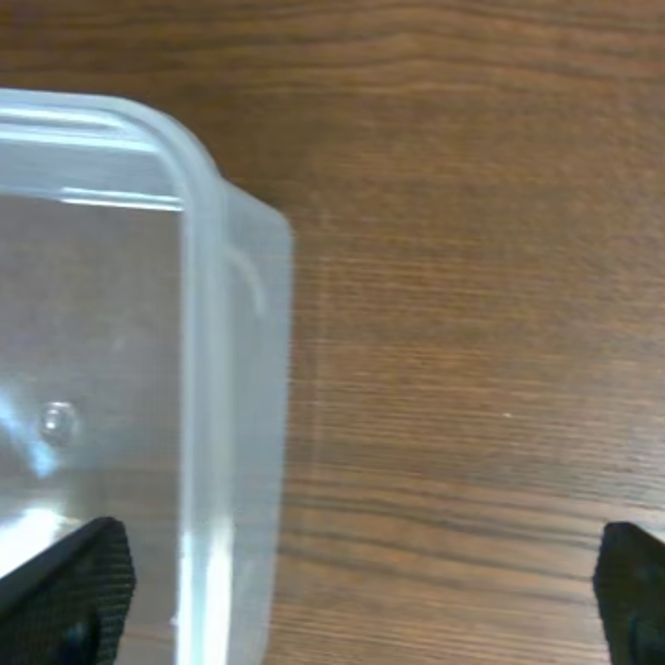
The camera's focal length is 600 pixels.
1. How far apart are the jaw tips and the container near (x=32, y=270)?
18.0 centimeters
